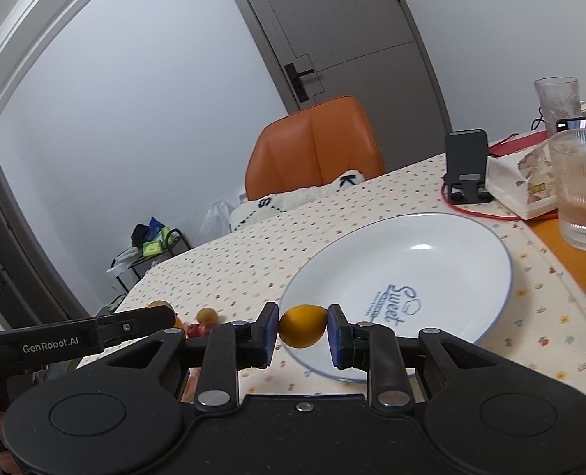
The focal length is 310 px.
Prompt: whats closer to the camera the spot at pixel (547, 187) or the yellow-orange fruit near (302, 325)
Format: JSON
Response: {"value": "yellow-orange fruit near (302, 325)"}

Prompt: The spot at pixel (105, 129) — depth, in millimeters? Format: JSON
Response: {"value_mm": 1742}

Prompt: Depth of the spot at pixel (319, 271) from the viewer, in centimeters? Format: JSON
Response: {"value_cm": 31.9}

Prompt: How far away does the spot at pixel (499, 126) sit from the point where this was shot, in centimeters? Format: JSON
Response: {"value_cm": 100.4}

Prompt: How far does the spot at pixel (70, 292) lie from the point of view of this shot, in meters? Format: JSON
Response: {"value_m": 2.260}

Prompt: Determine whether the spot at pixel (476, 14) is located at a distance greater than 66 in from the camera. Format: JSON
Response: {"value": false}

